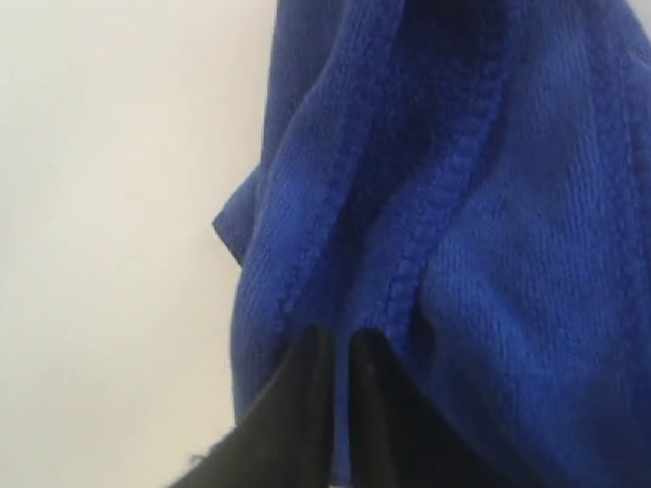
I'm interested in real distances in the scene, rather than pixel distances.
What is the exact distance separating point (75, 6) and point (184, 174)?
133 millimetres

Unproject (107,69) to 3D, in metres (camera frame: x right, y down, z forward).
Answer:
(-0.099, -0.079, 0.271)

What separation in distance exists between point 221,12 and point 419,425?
207 mm

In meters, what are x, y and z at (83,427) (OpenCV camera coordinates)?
(-0.087, 0.066, 0.223)

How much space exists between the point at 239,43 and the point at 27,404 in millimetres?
163

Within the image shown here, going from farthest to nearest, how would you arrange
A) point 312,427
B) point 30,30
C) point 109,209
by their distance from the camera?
point 30,30 → point 109,209 → point 312,427

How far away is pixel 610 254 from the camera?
0.117m

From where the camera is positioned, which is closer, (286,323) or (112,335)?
(286,323)

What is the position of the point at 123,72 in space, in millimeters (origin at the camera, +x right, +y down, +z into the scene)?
(-90, -76, 265)

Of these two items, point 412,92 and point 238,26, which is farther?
point 238,26

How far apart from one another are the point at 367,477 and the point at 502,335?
0.142ft

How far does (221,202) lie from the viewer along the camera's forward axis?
0.217 metres

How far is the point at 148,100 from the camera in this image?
0.251 m

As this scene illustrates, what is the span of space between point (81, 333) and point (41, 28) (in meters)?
0.168

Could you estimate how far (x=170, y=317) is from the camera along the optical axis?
21.5 cm

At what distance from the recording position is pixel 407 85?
13.6cm

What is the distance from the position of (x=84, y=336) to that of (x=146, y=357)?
0.034 meters

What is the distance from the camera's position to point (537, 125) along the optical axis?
0.127 metres

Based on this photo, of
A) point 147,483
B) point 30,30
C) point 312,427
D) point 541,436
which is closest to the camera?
point 312,427

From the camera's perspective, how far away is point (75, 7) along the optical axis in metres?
0.296

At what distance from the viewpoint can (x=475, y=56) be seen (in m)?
0.133

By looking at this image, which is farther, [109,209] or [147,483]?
[109,209]

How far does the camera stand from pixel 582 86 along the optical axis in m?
0.123
